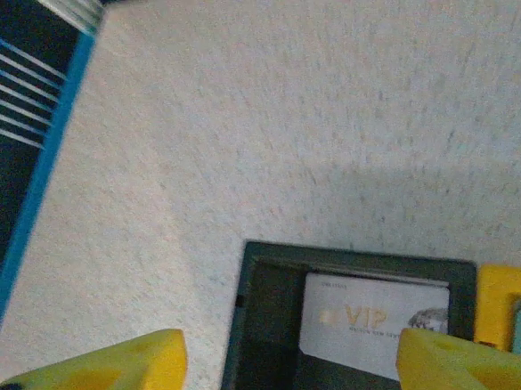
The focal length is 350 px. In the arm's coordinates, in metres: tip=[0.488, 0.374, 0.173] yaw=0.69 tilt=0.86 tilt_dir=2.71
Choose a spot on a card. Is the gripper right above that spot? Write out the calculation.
Card: pixel (354, 316)
Spot straight below the gripper: (399, 331)
Gap right in the picture ≈ -0.026 m
Gap up in the picture ≈ 0.010 m
Picture right, in the arm's axes = (cos(yaw), sin(yaw)) = (cos(0.69), sin(0.69)) = (0.771, 0.637)
Picture up, in the arm's axes = (-sin(yaw), cos(yaw)) = (-0.637, 0.771)
Move = gap right × picture right + gap up × picture up = -0.026 × (0.771, 0.637) + 0.010 × (-0.637, 0.771) = (-0.026, -0.009) m
Goal = tip + move = (0.488, 0.374) + (-0.026, -0.009) = (0.462, 0.365) m
Length of the move = √((-0.026)² + (-0.009)²) = 0.028 m
Lined up (within 0.02 m)? 0.028 ≥ 0.02, so no
